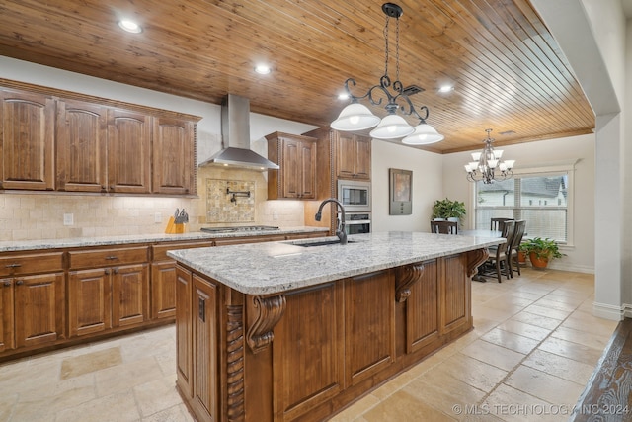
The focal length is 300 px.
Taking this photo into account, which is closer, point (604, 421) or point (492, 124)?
point (604, 421)

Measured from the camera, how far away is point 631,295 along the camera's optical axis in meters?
3.49

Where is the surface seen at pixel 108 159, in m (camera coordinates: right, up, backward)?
(-2.18, 0.54, -3.14)

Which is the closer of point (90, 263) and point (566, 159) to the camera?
point (90, 263)

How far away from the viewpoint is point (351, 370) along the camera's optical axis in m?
1.91

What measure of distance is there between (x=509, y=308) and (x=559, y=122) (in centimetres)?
373

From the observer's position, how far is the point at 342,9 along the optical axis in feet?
7.59

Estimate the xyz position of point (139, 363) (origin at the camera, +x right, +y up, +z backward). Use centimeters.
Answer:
(-148, -127, -250)

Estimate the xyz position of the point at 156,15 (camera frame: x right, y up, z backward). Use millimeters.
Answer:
(-1264, 1550, -2371)

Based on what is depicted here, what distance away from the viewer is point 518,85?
3.73 m

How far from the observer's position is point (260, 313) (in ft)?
4.40

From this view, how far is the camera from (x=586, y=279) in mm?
5238

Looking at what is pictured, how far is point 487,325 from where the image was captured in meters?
3.21

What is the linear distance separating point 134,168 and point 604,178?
210 inches

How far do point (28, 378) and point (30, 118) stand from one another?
2224mm

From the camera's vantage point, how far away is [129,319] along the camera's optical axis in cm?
302

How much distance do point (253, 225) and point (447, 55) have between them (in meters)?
3.27

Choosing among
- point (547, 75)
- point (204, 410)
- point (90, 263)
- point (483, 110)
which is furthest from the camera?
point (483, 110)

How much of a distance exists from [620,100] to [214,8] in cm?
429

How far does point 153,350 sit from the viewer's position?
8.99 ft

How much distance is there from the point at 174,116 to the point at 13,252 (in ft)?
6.52

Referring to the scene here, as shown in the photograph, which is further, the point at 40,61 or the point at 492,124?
the point at 492,124

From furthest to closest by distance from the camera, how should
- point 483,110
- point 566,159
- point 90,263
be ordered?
point 566,159 > point 483,110 > point 90,263
